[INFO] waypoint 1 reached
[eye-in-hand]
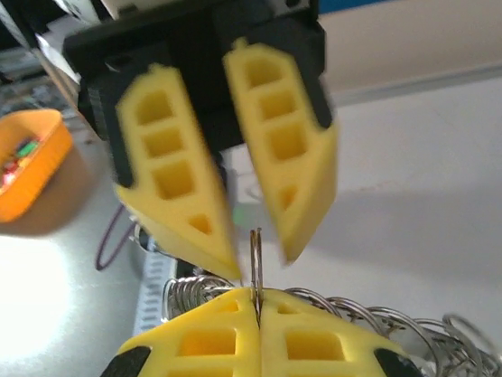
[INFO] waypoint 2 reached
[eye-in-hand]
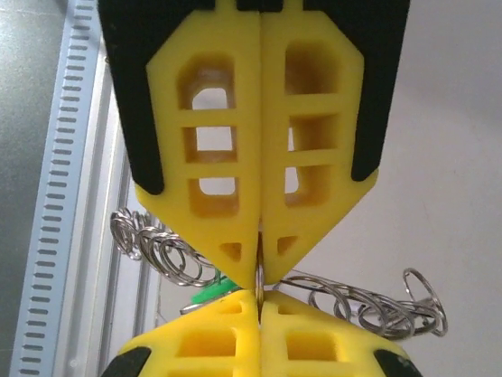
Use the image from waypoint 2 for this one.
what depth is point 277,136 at 6.8 cm
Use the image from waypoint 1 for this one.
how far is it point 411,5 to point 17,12 60.2 cm
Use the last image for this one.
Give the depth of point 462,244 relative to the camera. 34.1 cm
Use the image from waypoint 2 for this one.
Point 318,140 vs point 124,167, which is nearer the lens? Point 318,140
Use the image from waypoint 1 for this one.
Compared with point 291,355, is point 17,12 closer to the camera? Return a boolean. False
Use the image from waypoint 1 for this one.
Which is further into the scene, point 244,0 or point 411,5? Point 411,5
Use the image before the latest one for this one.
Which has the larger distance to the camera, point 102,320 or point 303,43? Point 102,320
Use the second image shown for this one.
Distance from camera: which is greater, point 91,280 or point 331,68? Point 91,280
